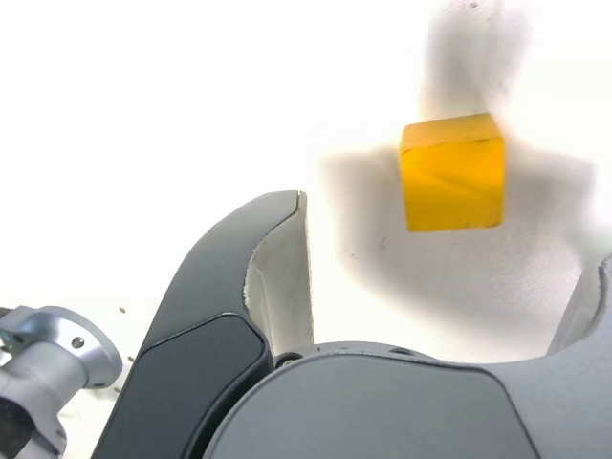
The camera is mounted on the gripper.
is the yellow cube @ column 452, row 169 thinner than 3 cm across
no
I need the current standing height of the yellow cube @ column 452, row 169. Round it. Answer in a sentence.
I'd say 4 cm.
